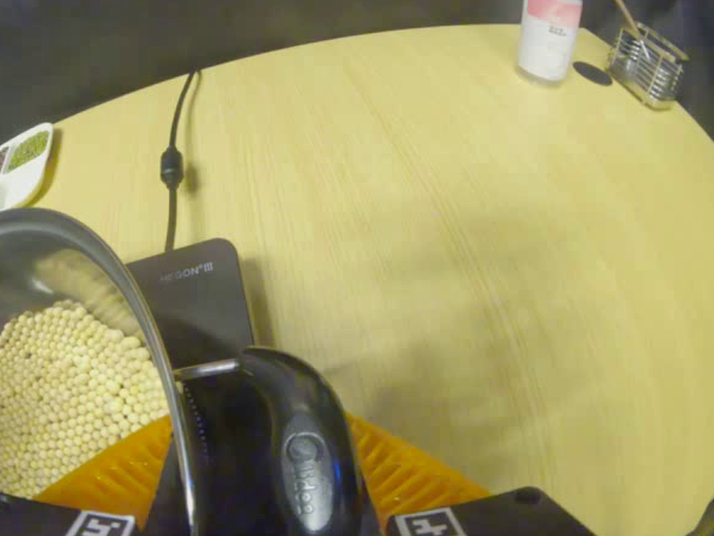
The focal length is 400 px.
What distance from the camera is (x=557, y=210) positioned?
28.5 cm

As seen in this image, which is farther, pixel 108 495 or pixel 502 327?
pixel 502 327

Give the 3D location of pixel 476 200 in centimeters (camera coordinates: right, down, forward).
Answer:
(9.4, -5.7, 28.9)

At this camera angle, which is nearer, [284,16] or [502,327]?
[502,327]

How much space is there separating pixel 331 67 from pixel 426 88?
10.8cm

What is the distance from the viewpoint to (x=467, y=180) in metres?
0.298

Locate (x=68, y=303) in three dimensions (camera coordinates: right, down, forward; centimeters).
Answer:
(-16.1, 2.5, 17.5)

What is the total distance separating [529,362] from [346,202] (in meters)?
0.183

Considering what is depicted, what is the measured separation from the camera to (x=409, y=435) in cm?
21.1

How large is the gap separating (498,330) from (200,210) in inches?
9.56

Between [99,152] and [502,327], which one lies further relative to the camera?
[99,152]

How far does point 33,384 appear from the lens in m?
0.155

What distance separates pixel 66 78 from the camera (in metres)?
0.306

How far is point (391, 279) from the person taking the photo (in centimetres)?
25.9

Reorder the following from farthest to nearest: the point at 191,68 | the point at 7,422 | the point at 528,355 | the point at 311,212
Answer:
the point at 191,68
the point at 311,212
the point at 528,355
the point at 7,422

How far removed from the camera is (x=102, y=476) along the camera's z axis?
77 millimetres

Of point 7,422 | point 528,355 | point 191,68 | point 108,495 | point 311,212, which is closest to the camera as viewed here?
point 108,495

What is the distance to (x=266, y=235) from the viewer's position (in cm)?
27.5

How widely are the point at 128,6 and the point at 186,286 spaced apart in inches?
14.02

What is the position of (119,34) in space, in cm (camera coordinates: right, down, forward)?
(-23.7, -29.4, 29.1)

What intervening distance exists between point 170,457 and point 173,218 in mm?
211

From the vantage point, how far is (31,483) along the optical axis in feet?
0.411

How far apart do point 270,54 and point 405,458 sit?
1.547 feet
